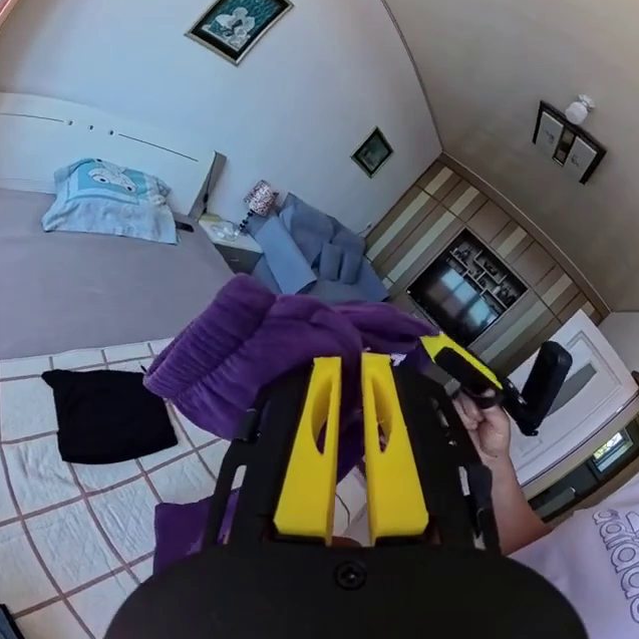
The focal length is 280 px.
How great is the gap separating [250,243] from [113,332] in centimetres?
181.4

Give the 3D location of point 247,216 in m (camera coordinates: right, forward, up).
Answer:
(-0.693, 2.599, 0.998)

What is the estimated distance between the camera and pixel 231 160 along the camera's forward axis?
2.06 meters

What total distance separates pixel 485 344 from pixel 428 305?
1130mm

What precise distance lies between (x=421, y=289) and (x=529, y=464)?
3.16 m

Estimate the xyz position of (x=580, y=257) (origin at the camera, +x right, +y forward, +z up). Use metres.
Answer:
(3.585, 2.854, 1.022)

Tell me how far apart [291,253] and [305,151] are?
3.491 ft

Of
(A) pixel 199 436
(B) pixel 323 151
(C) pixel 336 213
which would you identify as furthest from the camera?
(C) pixel 336 213

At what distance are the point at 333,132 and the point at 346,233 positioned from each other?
1424 mm

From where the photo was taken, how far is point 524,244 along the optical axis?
11.879ft

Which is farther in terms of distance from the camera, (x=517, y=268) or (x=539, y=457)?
(x=517, y=268)

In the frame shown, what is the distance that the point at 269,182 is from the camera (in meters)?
2.51

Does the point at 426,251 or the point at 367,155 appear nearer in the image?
the point at 367,155

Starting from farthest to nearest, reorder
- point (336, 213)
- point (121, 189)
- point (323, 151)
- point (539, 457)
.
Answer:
point (336, 213), point (323, 151), point (539, 457), point (121, 189)

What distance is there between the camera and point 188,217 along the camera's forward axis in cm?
197.9

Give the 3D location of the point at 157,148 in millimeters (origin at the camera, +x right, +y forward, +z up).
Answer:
(-1078, 1545, 1166)

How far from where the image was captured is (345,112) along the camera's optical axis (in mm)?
2396

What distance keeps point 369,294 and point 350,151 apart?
6.474ft

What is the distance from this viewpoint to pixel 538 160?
214.6 centimetres

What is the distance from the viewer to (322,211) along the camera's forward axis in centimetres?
336.3

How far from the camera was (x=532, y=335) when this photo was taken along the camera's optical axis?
360.4 cm

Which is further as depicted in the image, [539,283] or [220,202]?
[539,283]

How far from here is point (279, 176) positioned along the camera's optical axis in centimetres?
253.4
